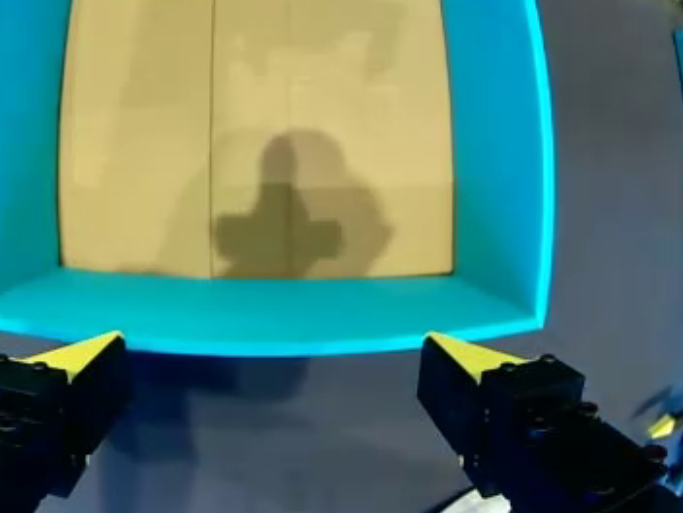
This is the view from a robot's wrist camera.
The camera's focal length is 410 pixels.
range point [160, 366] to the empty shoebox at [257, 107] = 25.0 centimetres
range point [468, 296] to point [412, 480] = 25.7 centimetres
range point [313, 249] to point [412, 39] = 20.6 centimetres
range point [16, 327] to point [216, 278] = 17.2 centimetres
